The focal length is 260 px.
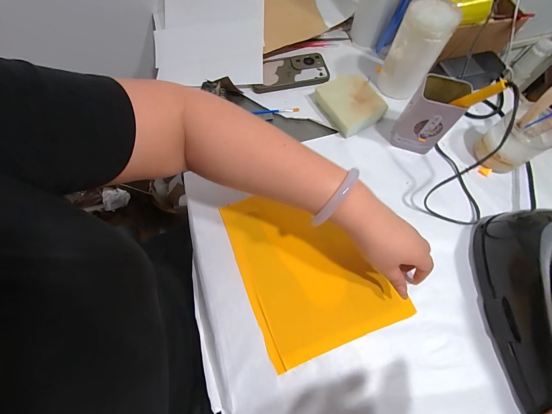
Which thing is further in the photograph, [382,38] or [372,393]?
[382,38]

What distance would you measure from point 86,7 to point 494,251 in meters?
0.80

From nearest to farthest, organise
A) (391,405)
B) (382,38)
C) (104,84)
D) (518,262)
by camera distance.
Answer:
(104,84) < (391,405) < (518,262) < (382,38)

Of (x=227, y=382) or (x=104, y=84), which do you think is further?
(x=227, y=382)

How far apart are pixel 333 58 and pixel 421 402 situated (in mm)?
626

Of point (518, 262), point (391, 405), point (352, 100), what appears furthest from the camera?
point (352, 100)

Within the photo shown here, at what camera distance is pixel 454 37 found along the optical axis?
493 millimetres

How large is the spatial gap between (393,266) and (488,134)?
0.35 meters

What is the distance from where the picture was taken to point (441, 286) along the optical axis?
39.3 cm

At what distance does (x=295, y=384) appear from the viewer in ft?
1.12

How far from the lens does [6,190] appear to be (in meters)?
0.18

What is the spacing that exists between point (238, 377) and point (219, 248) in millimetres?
174

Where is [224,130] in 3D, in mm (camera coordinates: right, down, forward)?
(-53, -80, 272)

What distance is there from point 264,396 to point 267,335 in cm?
6.9

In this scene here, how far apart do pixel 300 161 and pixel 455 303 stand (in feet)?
1.04

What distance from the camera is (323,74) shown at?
1.795 ft

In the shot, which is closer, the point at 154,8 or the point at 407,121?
the point at 407,121

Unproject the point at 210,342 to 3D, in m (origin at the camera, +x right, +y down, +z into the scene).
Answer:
(-0.092, 0.190, 0.370)

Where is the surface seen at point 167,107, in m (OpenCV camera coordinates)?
(-0.111, -0.102, 0.268)

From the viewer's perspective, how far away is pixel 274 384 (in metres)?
0.34

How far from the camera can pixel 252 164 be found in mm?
282

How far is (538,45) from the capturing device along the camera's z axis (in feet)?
3.67

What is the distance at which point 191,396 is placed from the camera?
378 millimetres
